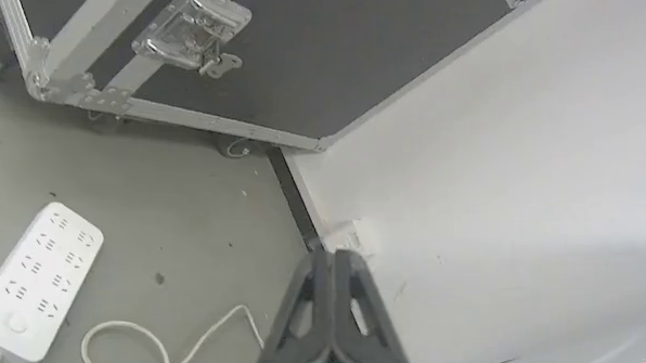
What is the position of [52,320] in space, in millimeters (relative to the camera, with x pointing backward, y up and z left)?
(-665, -177, 344)

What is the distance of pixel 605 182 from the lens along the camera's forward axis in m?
0.976

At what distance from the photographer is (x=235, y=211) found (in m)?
1.153

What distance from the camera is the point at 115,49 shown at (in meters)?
0.693

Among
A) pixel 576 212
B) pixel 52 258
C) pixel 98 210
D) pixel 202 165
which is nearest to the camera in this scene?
pixel 52 258

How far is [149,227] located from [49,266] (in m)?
0.232

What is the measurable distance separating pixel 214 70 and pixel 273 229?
494mm

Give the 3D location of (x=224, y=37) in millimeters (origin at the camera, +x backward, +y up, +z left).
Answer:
(-758, 198, 135)

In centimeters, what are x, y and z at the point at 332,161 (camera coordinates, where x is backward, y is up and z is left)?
(-131.2, 4.5, -2.3)

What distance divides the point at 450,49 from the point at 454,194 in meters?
0.302

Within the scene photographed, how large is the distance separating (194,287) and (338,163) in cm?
51.0

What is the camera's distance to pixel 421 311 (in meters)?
1.135

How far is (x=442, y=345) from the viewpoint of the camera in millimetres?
1100

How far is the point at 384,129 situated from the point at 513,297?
0.475 meters

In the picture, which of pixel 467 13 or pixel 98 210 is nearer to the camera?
pixel 98 210

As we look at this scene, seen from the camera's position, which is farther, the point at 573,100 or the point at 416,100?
the point at 416,100

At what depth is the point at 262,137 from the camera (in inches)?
43.51

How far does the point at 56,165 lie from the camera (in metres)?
0.846

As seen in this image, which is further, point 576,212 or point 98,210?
point 576,212

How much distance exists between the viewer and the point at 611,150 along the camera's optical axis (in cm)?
97.8

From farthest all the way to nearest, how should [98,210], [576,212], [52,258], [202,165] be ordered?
[202,165] > [576,212] > [98,210] > [52,258]

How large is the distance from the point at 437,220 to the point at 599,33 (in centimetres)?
48.2

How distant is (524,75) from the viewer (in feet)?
3.563
